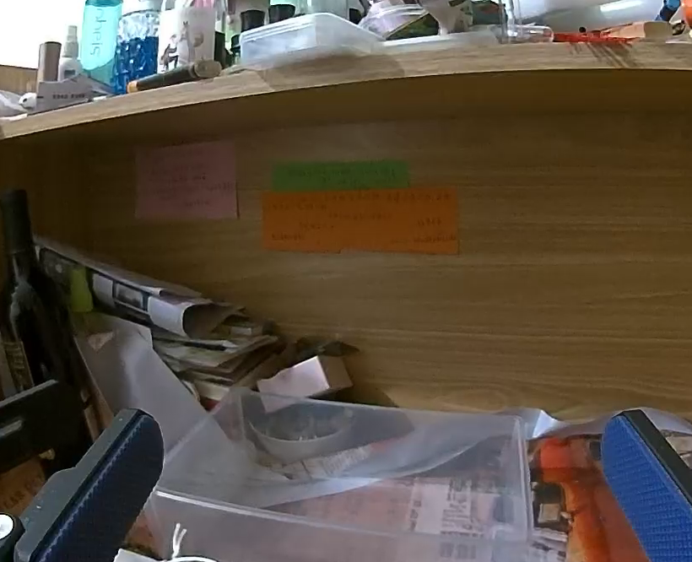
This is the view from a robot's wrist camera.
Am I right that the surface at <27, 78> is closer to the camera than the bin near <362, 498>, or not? no
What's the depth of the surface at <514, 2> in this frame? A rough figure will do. about 249 mm
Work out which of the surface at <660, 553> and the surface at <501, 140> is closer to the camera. the surface at <660, 553>
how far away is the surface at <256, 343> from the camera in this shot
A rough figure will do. about 508 mm
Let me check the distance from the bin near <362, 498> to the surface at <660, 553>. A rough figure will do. about 375 mm
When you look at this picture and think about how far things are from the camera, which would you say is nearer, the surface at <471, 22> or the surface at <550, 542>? the surface at <471, 22>
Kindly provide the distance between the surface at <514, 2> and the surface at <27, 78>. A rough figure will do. about 527 mm
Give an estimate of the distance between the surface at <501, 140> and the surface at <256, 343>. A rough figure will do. about 304 mm
